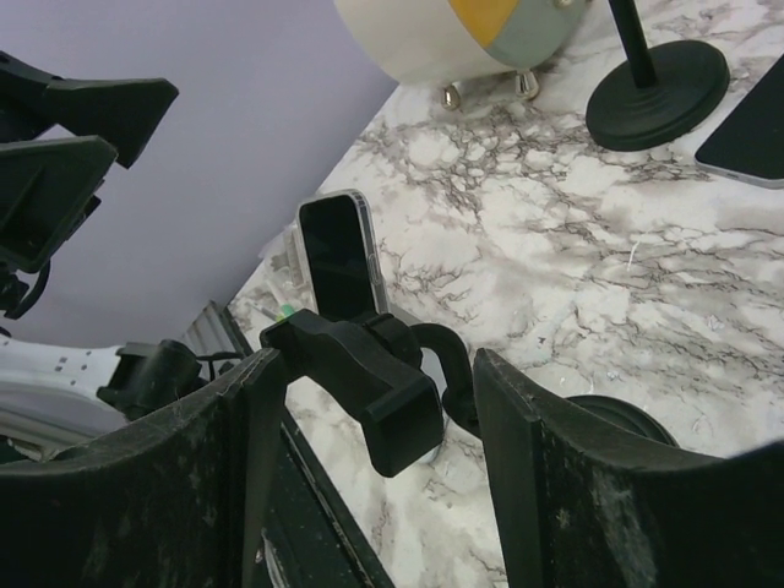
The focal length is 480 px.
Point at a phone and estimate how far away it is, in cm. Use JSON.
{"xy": [341, 268], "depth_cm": 35.2}
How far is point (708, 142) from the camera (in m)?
0.35
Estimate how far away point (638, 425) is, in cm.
28.0
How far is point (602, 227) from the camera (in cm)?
38.8
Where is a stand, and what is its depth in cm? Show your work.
Pixel: (668, 86)
Edges: (610, 72), (723, 96)
Size in pixels = √((723 - 610)² + (96 - 72)²) = 116 px
Actual size ≈ 10.2 cm
Distance = focal length × actual size / size in pixels = 480 × 10.2 / 116 = 42.2 cm
